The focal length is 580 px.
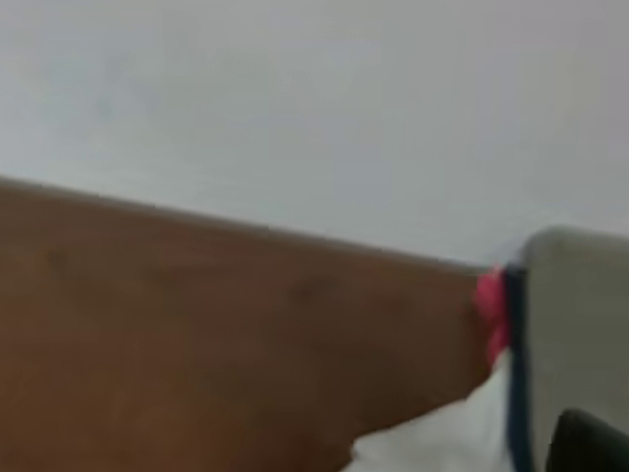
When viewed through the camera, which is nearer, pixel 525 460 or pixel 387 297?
pixel 525 460

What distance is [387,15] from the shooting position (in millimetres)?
481

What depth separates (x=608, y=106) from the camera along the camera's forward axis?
20.33 inches

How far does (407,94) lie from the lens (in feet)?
1.71

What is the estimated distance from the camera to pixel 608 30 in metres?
0.48

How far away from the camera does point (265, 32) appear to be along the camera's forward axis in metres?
0.50

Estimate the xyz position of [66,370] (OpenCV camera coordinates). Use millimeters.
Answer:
(-201, 109, 445)

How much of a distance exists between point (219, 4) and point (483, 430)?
407 mm

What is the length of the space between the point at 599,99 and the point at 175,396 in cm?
43.4

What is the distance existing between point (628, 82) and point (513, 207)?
0.15 meters

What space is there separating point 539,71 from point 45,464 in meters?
0.50

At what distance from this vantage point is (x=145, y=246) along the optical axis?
574 mm

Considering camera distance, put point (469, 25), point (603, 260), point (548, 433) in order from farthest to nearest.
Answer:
point (603, 260) > point (469, 25) > point (548, 433)

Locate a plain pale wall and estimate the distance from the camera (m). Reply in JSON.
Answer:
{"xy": [235, 76], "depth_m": 0.524}

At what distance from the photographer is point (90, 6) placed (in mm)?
493

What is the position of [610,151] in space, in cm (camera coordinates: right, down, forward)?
(26.5, -7.6, 54.2)

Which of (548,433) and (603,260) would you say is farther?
(603,260)

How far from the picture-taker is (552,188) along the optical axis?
57.0cm
